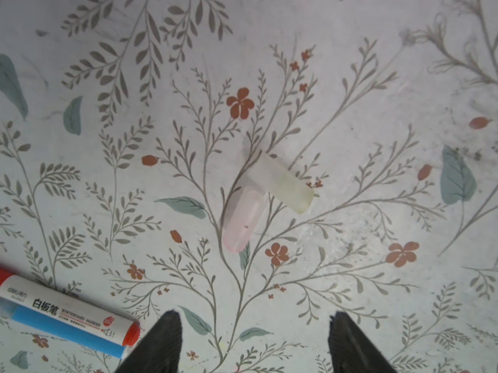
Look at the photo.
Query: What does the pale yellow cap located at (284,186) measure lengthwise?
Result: About 3.7 centimeters.
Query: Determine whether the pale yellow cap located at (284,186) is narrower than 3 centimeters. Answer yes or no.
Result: Yes.
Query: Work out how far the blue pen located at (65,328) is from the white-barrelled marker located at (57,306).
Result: About 2.1 centimeters.
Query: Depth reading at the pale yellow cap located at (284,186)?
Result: About 13.7 centimeters.
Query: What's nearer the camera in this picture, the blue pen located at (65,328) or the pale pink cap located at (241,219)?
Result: The pale pink cap.
